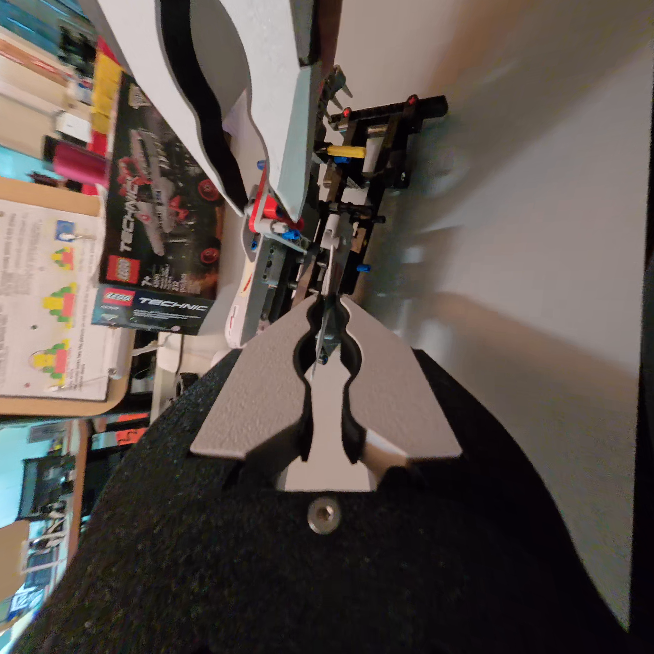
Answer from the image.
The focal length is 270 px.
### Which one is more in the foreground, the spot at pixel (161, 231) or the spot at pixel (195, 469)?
the spot at pixel (195, 469)

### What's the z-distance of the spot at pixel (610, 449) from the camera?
about 110 mm

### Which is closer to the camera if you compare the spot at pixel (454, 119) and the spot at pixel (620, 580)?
the spot at pixel (620, 580)

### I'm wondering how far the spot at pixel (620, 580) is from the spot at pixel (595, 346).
about 89 mm

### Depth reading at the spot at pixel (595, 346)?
about 116 mm

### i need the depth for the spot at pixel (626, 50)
about 117 mm

